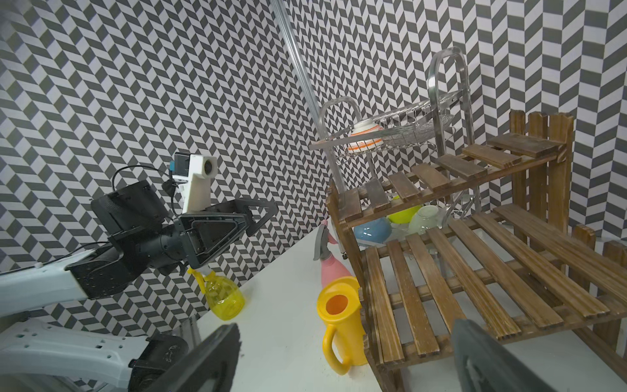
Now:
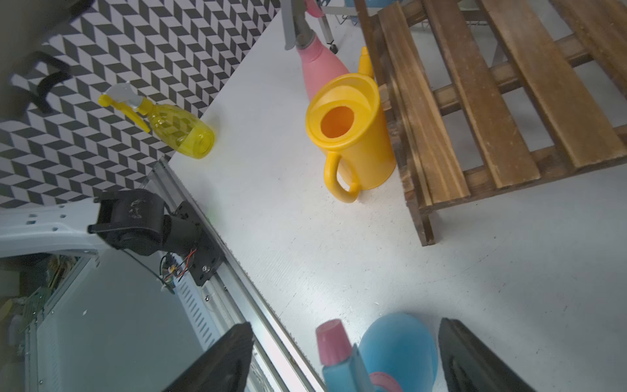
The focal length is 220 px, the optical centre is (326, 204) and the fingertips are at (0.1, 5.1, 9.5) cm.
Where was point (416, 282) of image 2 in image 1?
out of view
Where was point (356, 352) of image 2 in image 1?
out of view
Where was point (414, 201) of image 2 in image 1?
[369, 356]
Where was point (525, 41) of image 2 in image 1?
[431, 276]
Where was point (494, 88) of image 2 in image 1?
[418, 297]
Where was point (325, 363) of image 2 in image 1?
out of view
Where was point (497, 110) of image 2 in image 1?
[419, 309]
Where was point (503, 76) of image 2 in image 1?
[423, 292]
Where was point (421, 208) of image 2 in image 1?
[377, 366]
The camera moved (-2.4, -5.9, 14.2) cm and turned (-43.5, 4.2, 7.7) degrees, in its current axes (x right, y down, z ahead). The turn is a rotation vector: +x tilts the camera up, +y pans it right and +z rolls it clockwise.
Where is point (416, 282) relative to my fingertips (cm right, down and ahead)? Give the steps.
Match in image 1: out of view, so can't triangulate
Depth ≈ 27.1 cm
Right of the camera ≈ 11.1 cm
Down from the camera ≈ 8.9 cm
Offset = (right, down, depth) - fingertips = (11.1, 8.9, 27.1) - (0.1, 5.1, 9.5) = (11.0, 3.8, 17.6) cm
Between the fingers? no
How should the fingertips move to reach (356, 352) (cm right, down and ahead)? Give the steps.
Match in image 1: out of view, so can't triangulate
Depth ≈ 10.4 cm
Right of the camera ≈ 1.4 cm
Down from the camera ≈ 6.5 cm
Offset = (right, down, depth) - fingertips = (1.4, 6.5, 10.4) - (0.1, 5.1, 9.5) = (1.3, 1.4, 0.9) cm
Between the fingers? maybe
